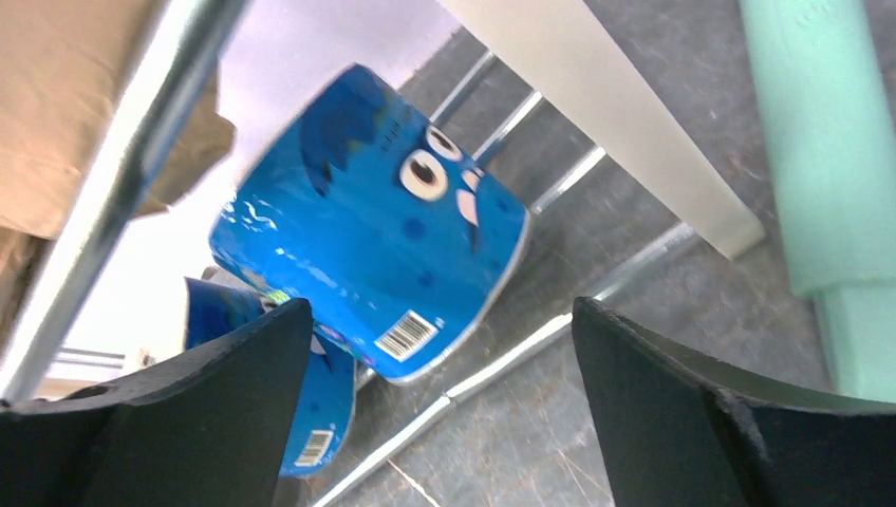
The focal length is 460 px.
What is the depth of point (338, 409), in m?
0.27
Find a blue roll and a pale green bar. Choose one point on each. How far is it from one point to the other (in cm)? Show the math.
Blue roll: at (371, 233), depth: about 16.8 cm
Pale green bar: at (835, 158), depth: about 13.9 cm
Difference in the image plane: about 14.9 cm
Depth difference = 16.8 - 13.9 = 2.9 cm
Distance = sqrt(difference in the image plane^2 + depth difference^2) = sqrt(14.9^2 + 2.9^2) = 15.2 cm
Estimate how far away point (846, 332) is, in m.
0.13
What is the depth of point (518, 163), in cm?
27.5
